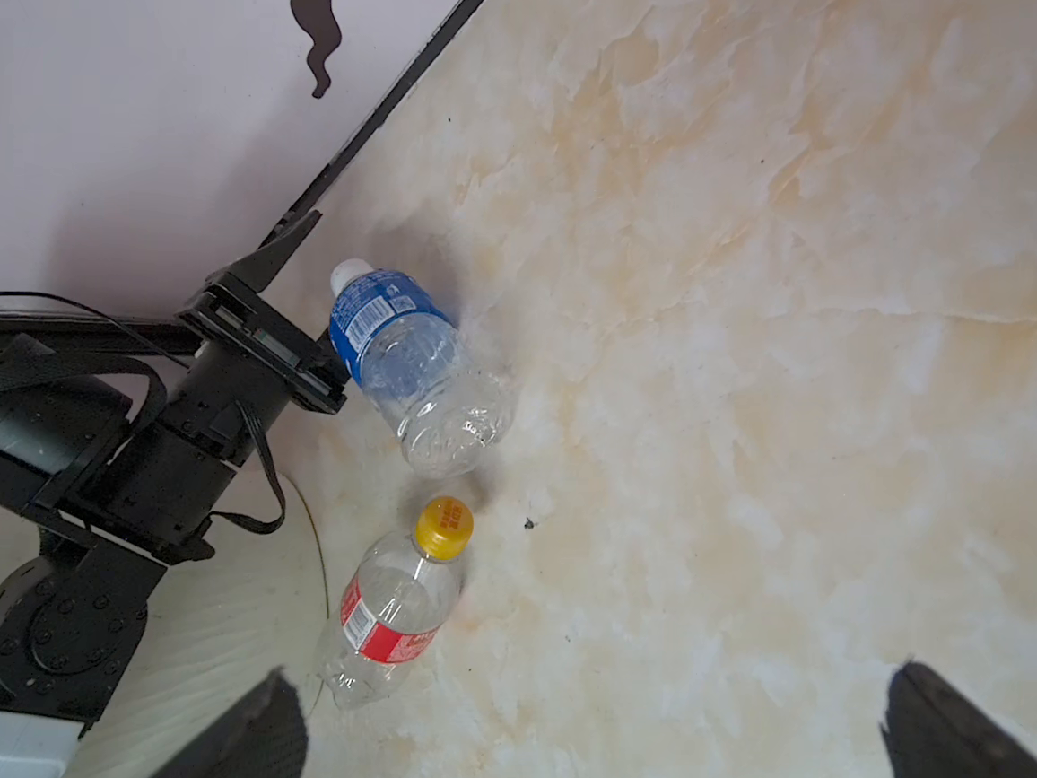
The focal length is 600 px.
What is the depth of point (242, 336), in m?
0.357
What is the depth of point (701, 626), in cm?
26.6
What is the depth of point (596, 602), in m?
0.307
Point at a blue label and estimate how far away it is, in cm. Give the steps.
Position in the image: (380, 296)
Endpoints: (335, 346), (419, 286)
Size in pixels = sqrt((419 - 335)^2 + (346 - 286)^2) = 103 px
Actual size: about 6.0 cm
Depth = focal length * actual size / size in pixels = 600 * 6.0 / 103 = 35.0 cm
